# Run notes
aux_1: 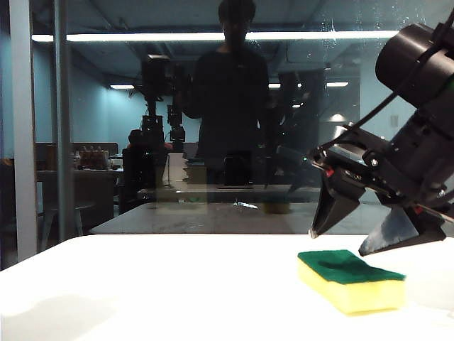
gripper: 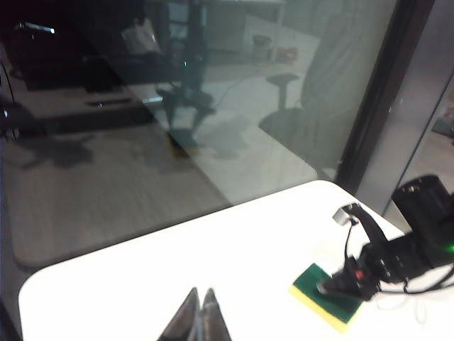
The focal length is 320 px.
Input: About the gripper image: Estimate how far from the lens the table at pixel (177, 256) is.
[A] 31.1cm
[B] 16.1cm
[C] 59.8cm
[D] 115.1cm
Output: C
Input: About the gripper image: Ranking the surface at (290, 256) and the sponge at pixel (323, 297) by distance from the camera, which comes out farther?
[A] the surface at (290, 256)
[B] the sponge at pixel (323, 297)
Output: A
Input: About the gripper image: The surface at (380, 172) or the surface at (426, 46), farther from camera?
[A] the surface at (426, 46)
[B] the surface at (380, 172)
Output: B
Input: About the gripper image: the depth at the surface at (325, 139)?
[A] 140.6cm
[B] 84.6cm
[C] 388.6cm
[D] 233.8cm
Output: B
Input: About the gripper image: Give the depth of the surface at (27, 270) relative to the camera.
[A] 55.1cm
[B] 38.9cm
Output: A
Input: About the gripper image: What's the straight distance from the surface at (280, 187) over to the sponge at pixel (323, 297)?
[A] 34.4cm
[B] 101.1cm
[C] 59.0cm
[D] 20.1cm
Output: A
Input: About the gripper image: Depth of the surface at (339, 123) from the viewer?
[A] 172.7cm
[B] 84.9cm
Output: B
